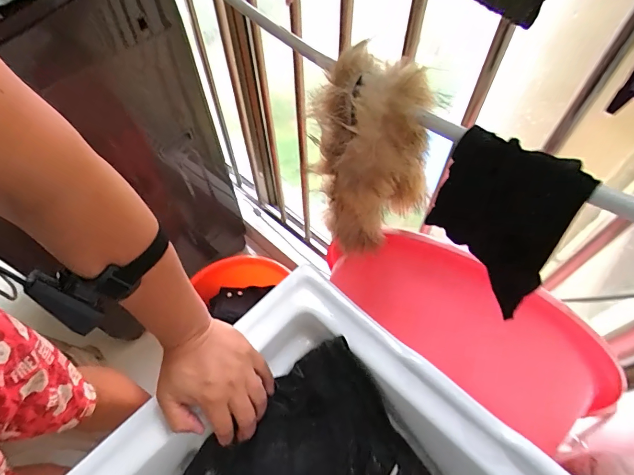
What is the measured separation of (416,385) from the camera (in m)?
0.446

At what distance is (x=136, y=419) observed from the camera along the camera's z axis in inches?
16.38

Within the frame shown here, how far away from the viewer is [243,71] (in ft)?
3.050

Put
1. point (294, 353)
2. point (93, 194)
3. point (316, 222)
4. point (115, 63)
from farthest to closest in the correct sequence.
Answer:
point (316, 222) → point (115, 63) → point (294, 353) → point (93, 194)

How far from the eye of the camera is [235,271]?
1.047m

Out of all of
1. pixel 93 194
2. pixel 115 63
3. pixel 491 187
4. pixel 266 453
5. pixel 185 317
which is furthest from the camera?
pixel 115 63

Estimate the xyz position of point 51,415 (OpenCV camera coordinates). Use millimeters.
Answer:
(-428, 287, 608)

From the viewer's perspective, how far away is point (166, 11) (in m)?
0.848

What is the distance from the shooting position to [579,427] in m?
0.729

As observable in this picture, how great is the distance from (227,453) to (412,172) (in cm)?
40.5

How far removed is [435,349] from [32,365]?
597mm

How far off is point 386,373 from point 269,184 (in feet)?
2.933

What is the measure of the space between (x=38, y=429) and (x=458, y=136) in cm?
75.2

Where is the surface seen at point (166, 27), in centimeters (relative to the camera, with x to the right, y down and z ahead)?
(-35.8, -50.0, 89.7)

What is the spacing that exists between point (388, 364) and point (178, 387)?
243 millimetres

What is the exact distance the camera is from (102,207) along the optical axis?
0.294 metres

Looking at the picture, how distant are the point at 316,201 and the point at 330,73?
36.05 inches

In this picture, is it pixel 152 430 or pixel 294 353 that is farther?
pixel 294 353

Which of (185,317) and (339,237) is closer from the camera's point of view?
(185,317)

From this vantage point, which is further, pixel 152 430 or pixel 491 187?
pixel 152 430

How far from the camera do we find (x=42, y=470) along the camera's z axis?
2.590 feet

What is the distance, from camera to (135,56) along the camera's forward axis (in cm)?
111.9

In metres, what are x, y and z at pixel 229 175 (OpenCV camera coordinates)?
(-0.301, -0.216, 1.301)
